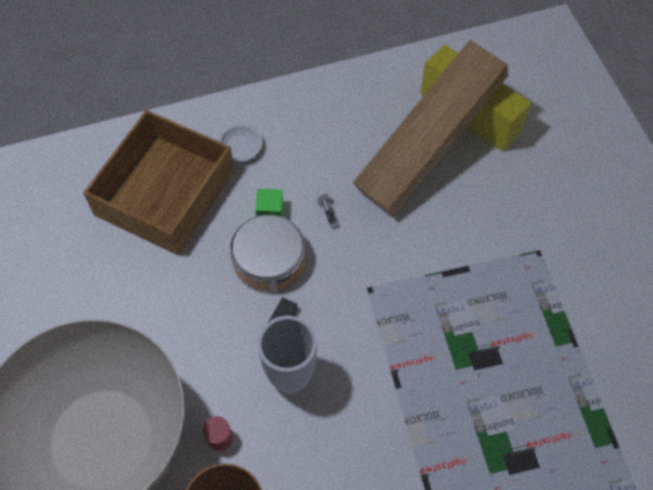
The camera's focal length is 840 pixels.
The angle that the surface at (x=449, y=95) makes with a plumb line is 69 degrees.
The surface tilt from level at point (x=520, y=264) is 0 degrees.
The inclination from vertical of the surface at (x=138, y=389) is 43 degrees.
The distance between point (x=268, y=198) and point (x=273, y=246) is 6.7 centimetres.
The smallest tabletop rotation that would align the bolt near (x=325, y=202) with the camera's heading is 19 degrees.
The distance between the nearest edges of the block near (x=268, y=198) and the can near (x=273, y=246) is 0.6 centimetres.
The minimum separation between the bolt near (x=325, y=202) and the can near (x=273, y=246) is 3.9 centimetres.
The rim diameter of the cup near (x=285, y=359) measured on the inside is 5.1 centimetres.
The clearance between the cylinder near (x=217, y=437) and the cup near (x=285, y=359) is 5.9 centimetres.
